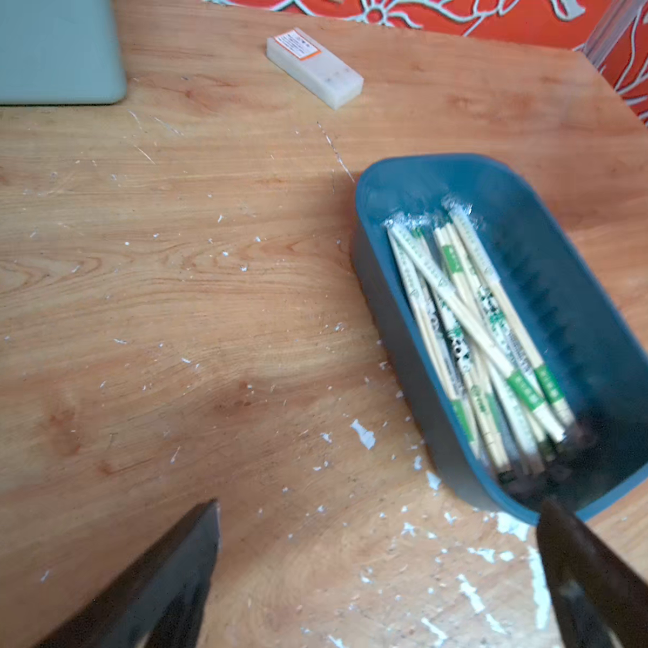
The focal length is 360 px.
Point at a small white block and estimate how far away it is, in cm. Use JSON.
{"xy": [298, 55], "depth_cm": 38.3}
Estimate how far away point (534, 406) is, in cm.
26.3
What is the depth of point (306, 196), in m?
0.319
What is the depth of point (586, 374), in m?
0.293
